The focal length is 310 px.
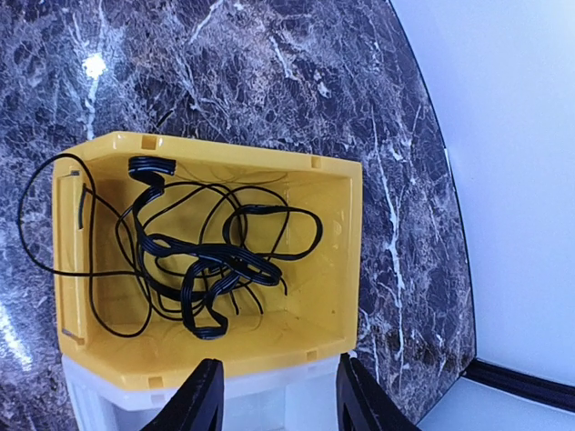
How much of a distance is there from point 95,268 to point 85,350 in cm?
5.8

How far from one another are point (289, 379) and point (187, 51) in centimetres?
23.8

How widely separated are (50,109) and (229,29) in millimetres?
155

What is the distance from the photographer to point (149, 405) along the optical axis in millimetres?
123

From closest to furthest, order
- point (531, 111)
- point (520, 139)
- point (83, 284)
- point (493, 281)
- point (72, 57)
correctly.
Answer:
point (83, 284) → point (72, 57) → point (531, 111) → point (520, 139) → point (493, 281)

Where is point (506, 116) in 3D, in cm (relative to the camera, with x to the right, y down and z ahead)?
(26.9, -12.0, 30.5)

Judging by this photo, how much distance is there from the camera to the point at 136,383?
121mm

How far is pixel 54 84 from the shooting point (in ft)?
0.529

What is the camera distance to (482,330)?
0.435m

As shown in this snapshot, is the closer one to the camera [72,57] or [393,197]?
[72,57]

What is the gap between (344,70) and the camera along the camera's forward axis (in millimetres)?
283

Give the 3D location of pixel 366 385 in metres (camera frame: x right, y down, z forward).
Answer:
(0.022, 0.046, 0.074)

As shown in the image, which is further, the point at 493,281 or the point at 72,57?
the point at 493,281

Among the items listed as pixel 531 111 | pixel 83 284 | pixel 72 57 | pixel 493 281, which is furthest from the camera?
pixel 493 281

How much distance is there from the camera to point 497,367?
0.422 metres

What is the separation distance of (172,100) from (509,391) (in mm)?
628

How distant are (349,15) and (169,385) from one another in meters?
0.366

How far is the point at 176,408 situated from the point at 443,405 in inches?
22.04

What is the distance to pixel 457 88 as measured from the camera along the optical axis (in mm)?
344

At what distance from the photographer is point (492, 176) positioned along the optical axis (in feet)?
1.151

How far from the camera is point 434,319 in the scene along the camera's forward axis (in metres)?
0.354

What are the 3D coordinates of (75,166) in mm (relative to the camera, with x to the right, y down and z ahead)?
(-109, -25, 134)

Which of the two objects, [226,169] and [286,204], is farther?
[286,204]
